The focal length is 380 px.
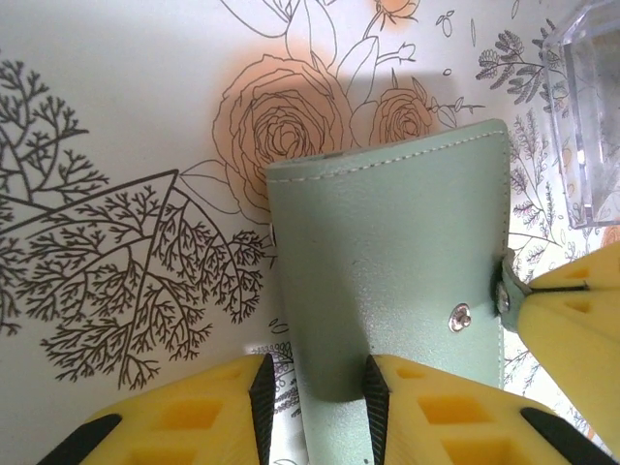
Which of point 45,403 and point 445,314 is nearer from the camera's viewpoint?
point 45,403

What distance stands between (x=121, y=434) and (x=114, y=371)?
0.025 meters

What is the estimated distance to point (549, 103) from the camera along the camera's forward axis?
0.552ft

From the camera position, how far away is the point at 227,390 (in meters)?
0.071

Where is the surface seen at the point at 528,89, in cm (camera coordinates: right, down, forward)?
(9.0, -6.0, 15.6)

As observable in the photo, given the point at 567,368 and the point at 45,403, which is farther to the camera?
the point at 567,368

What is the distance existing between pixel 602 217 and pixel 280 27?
0.217 meters

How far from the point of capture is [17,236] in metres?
0.066

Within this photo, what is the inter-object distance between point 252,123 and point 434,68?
0.068 meters

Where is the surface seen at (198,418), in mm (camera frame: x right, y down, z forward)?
(-22, 35, 71)

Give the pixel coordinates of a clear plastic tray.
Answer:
(594,116)

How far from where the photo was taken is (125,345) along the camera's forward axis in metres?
0.079

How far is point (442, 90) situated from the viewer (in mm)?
124

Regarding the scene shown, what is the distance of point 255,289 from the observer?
0.096 m

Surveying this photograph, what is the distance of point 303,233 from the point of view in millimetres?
79

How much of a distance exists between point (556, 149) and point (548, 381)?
0.459ft

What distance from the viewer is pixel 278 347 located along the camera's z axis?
103 mm
